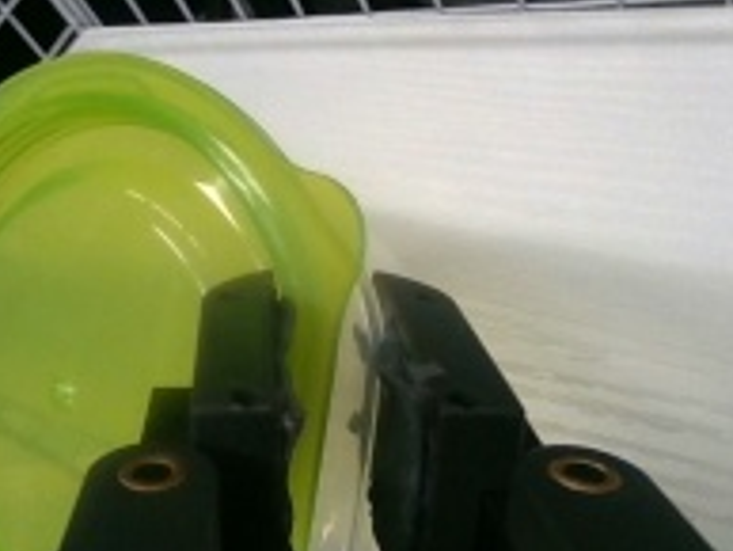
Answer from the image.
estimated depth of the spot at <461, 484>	7.8 cm
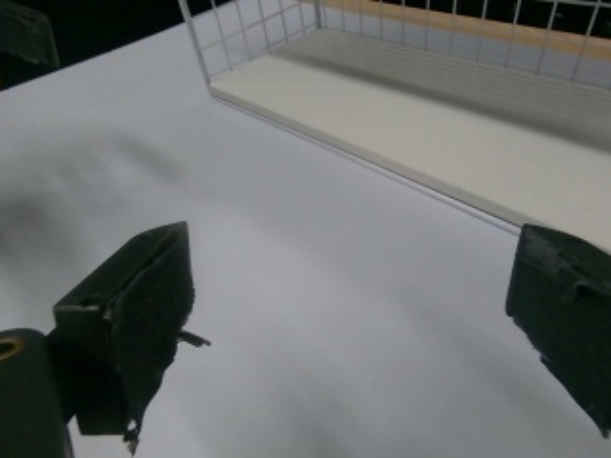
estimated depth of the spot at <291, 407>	17.7 cm
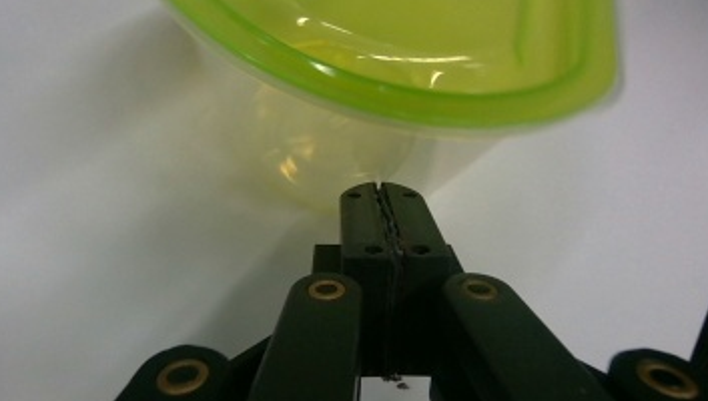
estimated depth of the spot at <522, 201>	15.1 cm
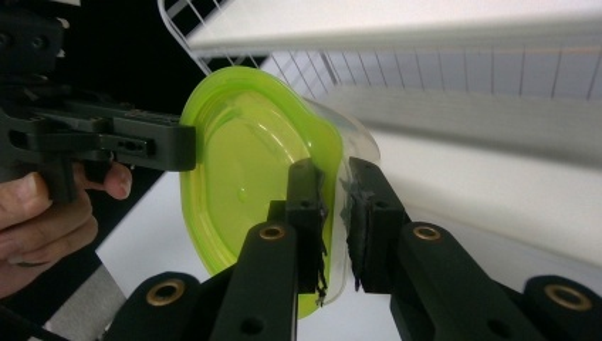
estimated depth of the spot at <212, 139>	16.0 cm
